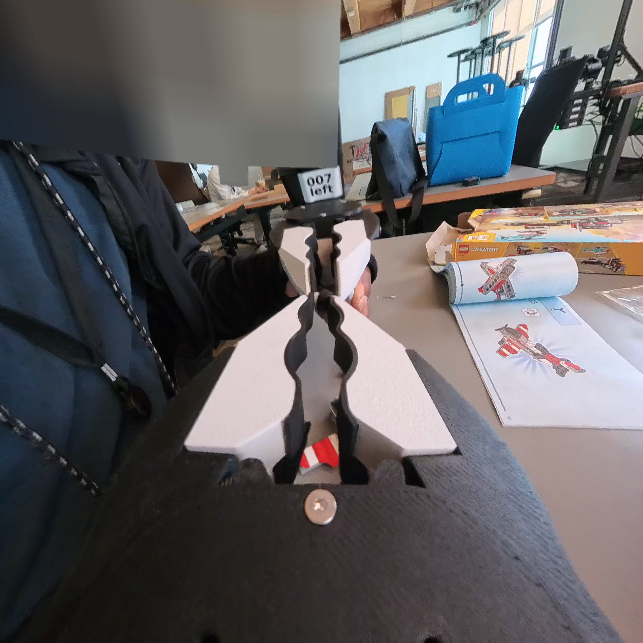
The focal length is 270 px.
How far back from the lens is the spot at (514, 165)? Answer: about 120.2 centimetres
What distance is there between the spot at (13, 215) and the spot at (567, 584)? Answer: about 34.1 centimetres
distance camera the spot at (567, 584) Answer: about 4.5 centimetres
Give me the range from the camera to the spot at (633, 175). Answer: about 195.6 centimetres
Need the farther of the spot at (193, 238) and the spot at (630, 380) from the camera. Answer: the spot at (193, 238)
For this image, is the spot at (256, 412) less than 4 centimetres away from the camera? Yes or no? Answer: no
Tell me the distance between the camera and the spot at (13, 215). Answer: about 20.5 centimetres
